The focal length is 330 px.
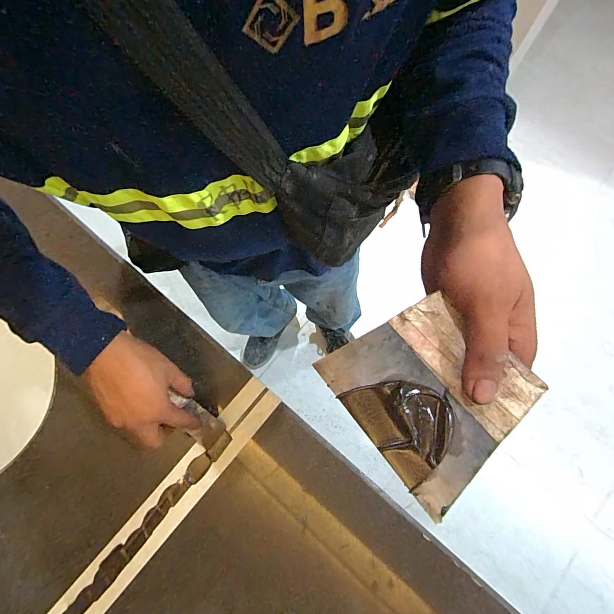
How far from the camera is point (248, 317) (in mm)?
924

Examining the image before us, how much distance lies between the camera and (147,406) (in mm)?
366

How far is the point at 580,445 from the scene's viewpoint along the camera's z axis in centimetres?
122.2

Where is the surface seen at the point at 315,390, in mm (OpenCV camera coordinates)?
(34, 323, 1292)

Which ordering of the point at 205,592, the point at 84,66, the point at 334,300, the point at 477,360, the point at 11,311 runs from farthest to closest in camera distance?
1. the point at 334,300
2. the point at 205,592
3. the point at 11,311
4. the point at 84,66
5. the point at 477,360

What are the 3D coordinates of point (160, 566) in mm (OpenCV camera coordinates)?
(-192, 340, 440)

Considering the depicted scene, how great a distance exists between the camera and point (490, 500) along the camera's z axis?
3.810 ft

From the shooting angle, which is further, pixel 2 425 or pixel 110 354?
pixel 2 425

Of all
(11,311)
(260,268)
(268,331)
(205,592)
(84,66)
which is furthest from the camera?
(268,331)

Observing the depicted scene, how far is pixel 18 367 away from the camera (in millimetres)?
656

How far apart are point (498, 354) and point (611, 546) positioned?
1550 mm

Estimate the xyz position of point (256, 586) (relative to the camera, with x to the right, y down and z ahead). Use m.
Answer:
(-0.066, 0.363, 0.435)

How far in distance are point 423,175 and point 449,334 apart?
145 millimetres

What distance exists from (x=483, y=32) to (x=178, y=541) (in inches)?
25.32

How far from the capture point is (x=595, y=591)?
1.09 meters

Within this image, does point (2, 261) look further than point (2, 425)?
No

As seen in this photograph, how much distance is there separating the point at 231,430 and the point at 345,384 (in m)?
0.31

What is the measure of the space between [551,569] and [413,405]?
1402mm

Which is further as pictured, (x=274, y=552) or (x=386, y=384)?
(x=274, y=552)

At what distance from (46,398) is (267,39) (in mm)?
755

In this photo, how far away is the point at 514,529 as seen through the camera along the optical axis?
3.680 ft

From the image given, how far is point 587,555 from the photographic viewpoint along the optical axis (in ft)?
3.69

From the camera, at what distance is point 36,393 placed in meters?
0.65
